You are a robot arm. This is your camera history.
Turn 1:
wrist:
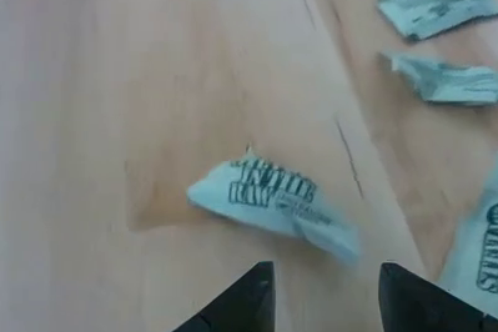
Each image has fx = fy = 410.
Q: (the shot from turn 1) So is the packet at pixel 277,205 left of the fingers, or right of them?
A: Left.
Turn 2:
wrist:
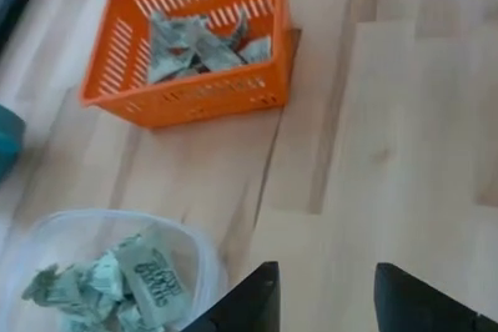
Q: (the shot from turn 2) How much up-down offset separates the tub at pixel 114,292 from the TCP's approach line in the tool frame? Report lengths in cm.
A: 7.9 cm down.
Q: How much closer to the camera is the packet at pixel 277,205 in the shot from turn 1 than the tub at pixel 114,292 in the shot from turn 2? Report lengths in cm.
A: 13.6 cm.
